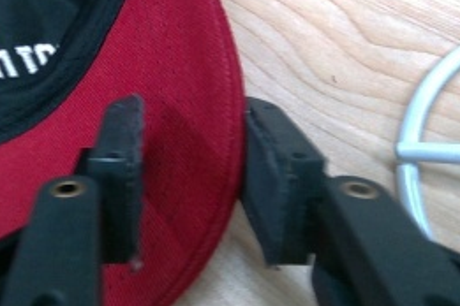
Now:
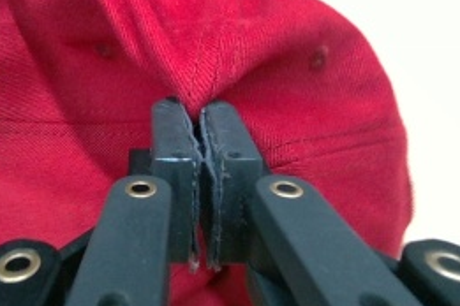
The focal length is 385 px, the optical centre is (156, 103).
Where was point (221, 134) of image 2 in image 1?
moved
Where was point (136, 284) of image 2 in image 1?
on the gripper
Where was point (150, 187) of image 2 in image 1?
on the gripper
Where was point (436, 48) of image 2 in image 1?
out of view
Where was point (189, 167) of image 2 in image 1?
on the gripper
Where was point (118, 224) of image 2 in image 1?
on the gripper
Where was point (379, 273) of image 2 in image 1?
on the gripper
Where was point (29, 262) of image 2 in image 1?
on the gripper
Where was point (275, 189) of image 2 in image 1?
on the gripper
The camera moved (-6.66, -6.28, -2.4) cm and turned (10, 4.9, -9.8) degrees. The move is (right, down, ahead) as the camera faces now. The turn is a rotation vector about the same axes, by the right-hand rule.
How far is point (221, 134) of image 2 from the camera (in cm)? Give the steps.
Match in image 1: it moved, so can't triangulate
Depth by eye ≈ 8.8 cm
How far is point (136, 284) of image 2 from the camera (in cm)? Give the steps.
Match in image 1: it moves with the camera, so can't triangulate
Depth by eye ≈ 5.0 cm
